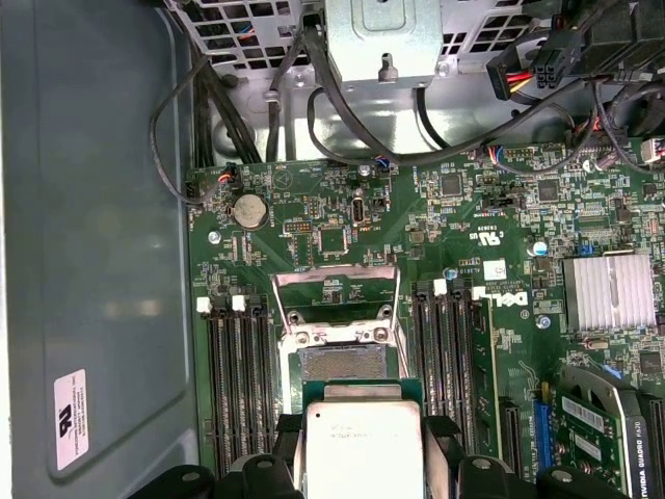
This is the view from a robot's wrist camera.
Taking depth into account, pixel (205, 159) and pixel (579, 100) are 238 millimeters apart.
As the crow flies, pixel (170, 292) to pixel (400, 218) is 141 millimeters.
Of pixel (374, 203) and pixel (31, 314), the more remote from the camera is pixel (374, 203).
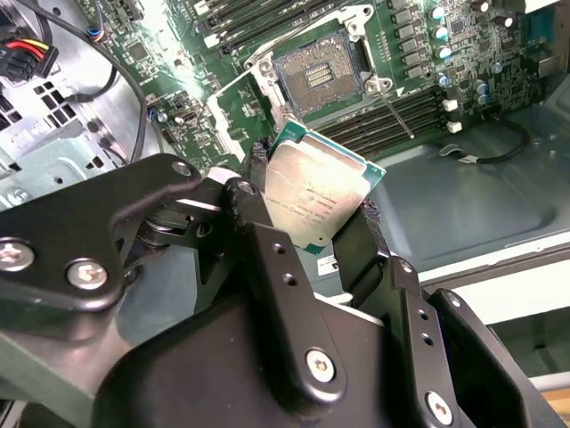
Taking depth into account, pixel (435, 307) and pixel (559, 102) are 202 millimeters apart.
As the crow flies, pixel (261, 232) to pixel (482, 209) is 195 millimeters.
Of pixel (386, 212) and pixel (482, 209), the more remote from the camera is pixel (386, 212).
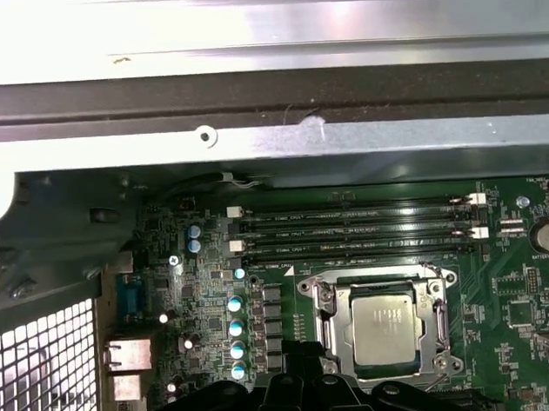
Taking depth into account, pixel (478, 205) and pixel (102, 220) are 206 millimeters apart.
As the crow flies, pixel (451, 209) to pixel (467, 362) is 99 millimeters.
